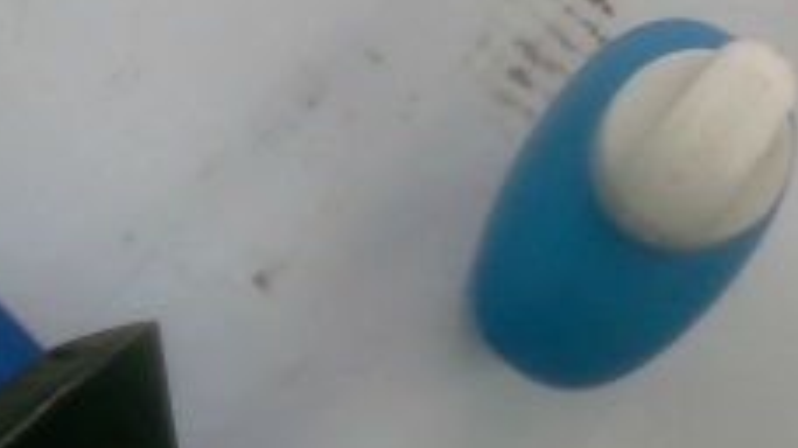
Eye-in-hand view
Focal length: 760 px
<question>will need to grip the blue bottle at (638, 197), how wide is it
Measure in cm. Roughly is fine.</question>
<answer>5cm</answer>
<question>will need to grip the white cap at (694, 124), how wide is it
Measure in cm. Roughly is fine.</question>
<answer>3cm</answer>
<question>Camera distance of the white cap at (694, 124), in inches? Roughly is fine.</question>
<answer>5in</answer>
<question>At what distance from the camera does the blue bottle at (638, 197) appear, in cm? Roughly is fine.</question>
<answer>13cm</answer>
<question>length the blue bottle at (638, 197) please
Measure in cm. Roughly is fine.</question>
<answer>8cm</answer>
